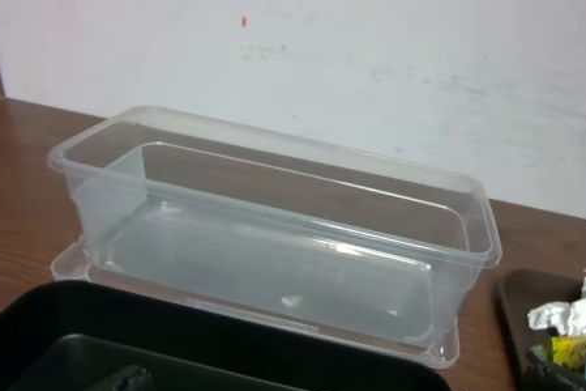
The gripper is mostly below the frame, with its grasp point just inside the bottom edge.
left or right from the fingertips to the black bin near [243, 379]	Left
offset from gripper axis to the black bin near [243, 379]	Left: 2 in / down: 5 in
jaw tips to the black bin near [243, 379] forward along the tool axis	6 in
